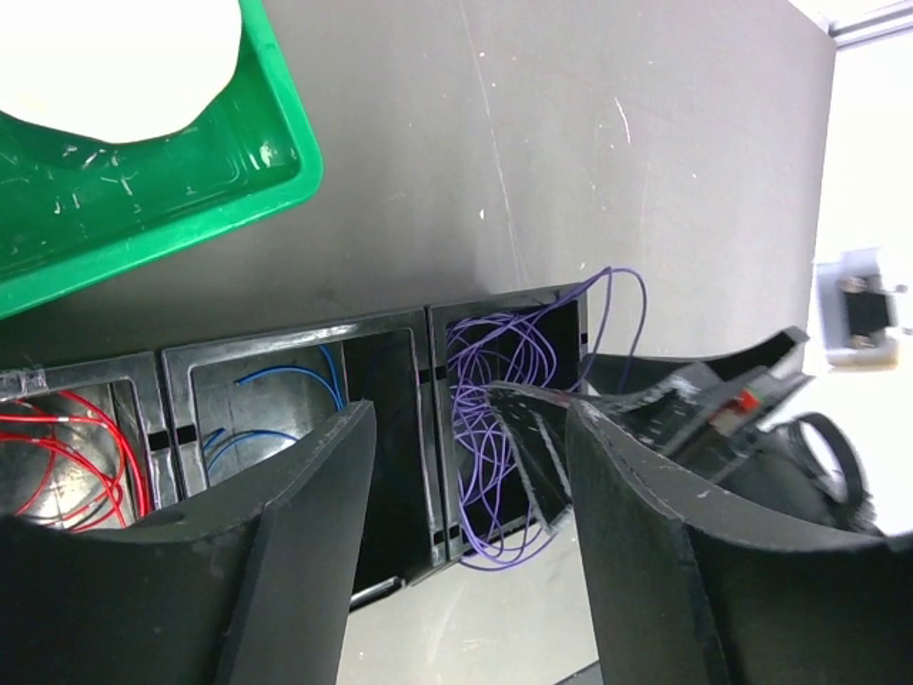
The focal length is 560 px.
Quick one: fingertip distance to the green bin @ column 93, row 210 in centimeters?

Around 21.5 centimeters

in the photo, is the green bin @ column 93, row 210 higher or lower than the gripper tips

Higher

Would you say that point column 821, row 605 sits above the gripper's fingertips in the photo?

No

